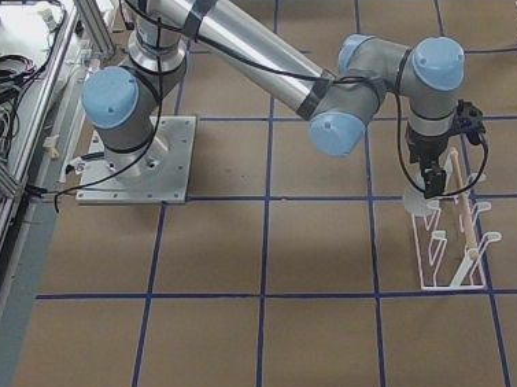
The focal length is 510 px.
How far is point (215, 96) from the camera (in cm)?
133.4
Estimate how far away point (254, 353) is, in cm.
100.2
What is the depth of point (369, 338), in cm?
101.4
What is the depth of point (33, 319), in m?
1.03
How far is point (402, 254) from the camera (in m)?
1.11
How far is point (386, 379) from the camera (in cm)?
97.4
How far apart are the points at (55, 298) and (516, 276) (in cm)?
97.3
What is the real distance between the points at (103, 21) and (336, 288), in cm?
92.6
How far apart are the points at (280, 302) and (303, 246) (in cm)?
13.9
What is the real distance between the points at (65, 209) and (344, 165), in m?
0.66
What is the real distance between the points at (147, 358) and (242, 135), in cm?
57.8
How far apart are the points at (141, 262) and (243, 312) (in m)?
0.26
